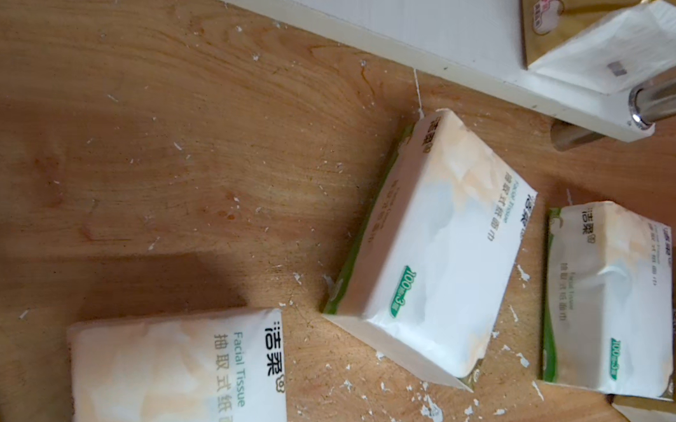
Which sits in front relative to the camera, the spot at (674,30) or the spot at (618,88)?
The spot at (674,30)
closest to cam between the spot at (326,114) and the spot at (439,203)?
The spot at (439,203)
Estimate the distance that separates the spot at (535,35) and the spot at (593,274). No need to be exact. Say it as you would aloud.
Sixteen centimetres
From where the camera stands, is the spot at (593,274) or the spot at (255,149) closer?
The spot at (255,149)
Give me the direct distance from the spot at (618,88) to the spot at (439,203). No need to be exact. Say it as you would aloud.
Sixteen centimetres
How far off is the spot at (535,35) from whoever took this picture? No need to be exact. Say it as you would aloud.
Twenty-eight centimetres
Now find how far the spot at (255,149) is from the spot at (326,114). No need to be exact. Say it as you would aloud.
Six centimetres
